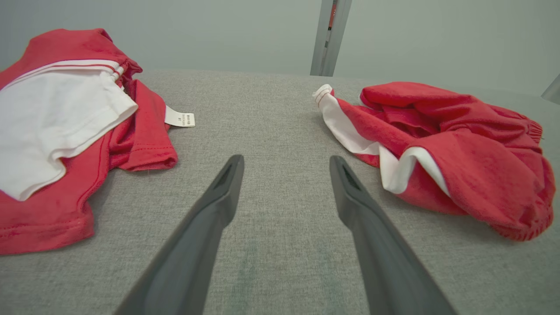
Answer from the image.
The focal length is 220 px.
From the viewpoint of this photo, pixel (140, 250) is 13.8 centimetres away.
From the viewpoint of this photo, pixel (459, 139) is 16.3 centimetres away.
From the viewpoint of this photo, pixel (203, 202) is 7.6 centimetres away.
From the viewpoint of this photo, pixel (334, 26) is 59.7 centimetres away.
From the viewpoint of this photo, pixel (282, 76) is 36.3 centimetres away.
From the viewpoint of this photo, pixel (259, 17) is 56.7 centimetres away.
